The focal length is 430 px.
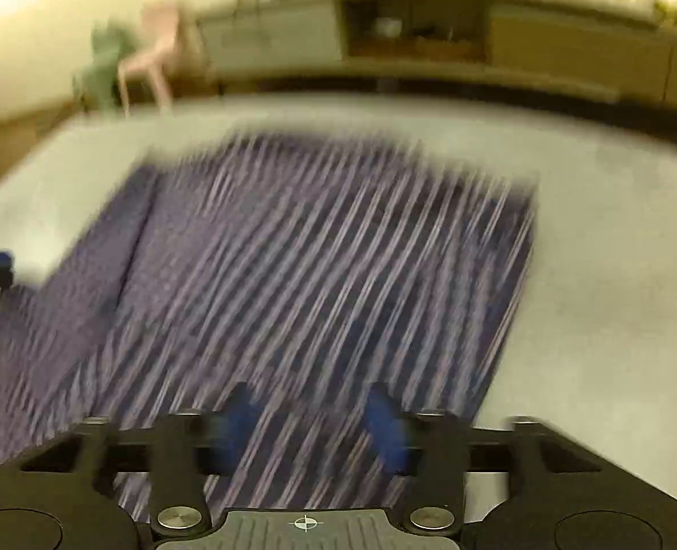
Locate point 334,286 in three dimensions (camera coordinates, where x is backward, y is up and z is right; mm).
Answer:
(-261, -7, -2)

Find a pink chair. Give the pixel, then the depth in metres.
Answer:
(150, 51), 1.900 metres

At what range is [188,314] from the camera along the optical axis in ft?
0.876

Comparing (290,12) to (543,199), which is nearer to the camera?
(543,199)

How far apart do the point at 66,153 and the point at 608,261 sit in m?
0.738

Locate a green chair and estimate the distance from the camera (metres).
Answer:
(104,62), 1.939 metres

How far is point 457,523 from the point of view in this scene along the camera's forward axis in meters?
0.055

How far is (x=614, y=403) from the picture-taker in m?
0.189

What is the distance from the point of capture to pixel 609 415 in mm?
185

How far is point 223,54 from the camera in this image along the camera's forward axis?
57.71 inches

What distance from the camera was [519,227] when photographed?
26.7 centimetres

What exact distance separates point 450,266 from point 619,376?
0.122 metres

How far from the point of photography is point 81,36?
77.35 inches

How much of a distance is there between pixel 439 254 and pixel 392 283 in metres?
0.037

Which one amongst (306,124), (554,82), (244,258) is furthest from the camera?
(554,82)

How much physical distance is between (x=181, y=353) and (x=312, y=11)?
132.8 cm

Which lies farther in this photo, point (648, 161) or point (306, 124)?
point (306, 124)

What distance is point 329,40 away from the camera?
50.20 inches

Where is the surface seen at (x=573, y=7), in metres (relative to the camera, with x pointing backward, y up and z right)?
(-0.907, 0.768, 0.673)
